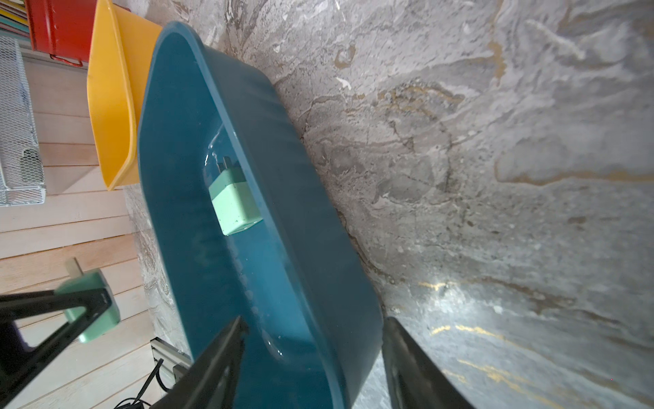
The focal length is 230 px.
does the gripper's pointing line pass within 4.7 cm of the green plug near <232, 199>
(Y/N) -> N.
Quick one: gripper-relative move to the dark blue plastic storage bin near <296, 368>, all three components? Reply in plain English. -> That's 1.8 cm left, 12.2 cm down and 5.5 cm forward.
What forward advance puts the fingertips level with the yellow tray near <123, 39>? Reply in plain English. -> The yellow tray near <123, 39> is 20.6 cm ahead.
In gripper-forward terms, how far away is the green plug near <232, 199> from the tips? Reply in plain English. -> The green plug near <232, 199>: 10.5 cm.
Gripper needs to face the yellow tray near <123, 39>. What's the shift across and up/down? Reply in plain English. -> 19.3 cm left and 12.2 cm up should do it.
